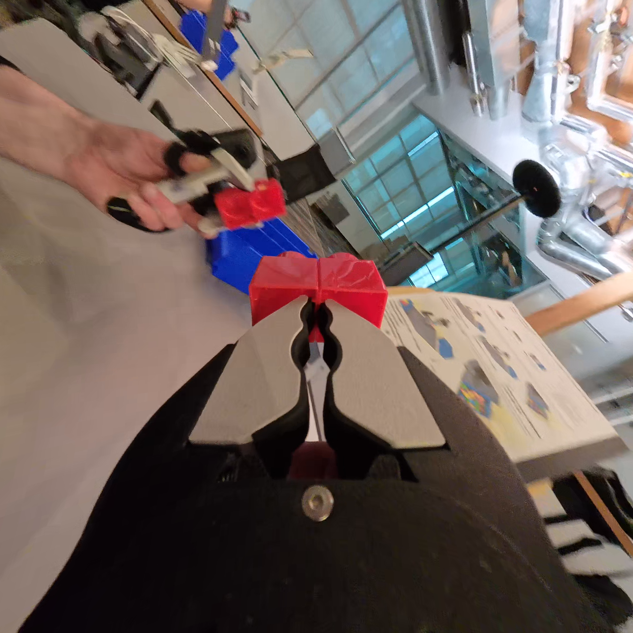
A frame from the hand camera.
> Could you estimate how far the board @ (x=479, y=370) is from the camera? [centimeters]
40.5 cm, roughly.
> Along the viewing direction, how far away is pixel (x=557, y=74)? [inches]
The depth is 88.8 in.
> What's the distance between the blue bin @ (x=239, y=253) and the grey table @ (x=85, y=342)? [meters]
It's about 0.252 m.
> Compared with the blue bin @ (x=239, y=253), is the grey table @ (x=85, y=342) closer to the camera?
yes
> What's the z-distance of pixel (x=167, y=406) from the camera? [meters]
Somewhere near 0.073 m.
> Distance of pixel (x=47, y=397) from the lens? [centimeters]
Roughly 22.8 cm from the viewpoint.
